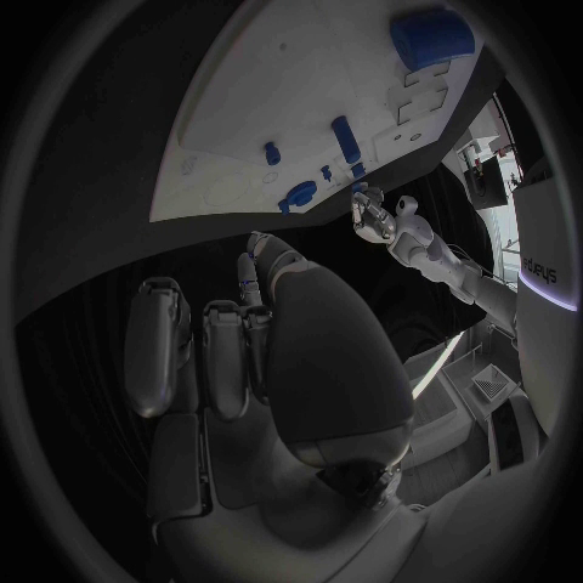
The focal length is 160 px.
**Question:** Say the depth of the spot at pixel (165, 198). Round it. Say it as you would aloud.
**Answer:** thirteen centimetres

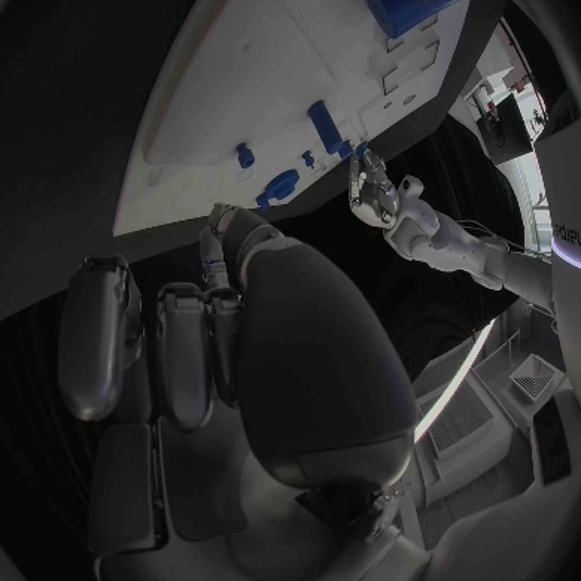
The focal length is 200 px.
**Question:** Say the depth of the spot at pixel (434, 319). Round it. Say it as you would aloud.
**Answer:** one hundred seven centimetres

